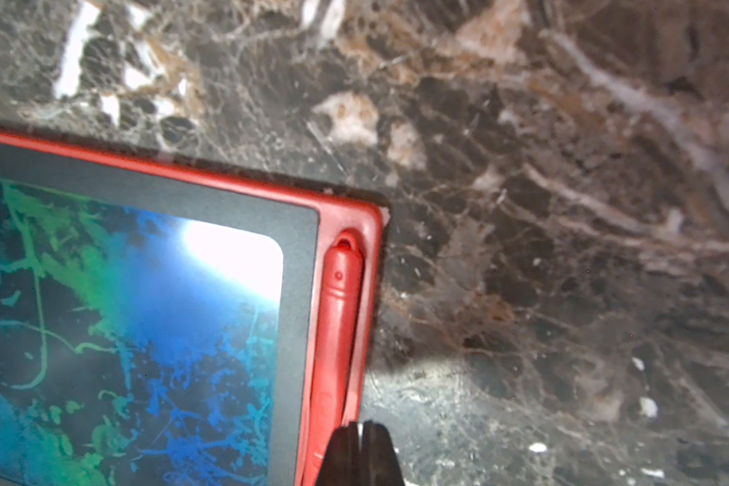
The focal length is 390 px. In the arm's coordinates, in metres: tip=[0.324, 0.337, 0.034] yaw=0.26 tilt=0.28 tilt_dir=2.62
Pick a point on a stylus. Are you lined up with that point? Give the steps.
Stylus: at (342, 273)
Spot straight below the gripper: (369, 394)
Gap right in the picture ≈ -0.005 m
Gap up in the picture ≈ 0.038 m
Picture right, in the arm's axes = (cos(yaw), sin(yaw)) = (cos(0.26), sin(0.26)) = (0.966, 0.257)
Picture up, in the arm's axes = (-sin(yaw), cos(yaw)) = (-0.257, 0.966)
Move = gap right × picture right + gap up × picture up = -0.005 × (0.966, 0.257) + 0.038 × (-0.257, 0.966) = (-0.015, 0.035) m
Target = tip + move = (0.324, 0.337) + (-0.015, 0.035) = (0.309, 0.372) m
Length of the move = √((-0.015)² + 0.035²) = 0.038 m
Lined up (within 0.02 m)? 0.038 ≥ 0.02, so no
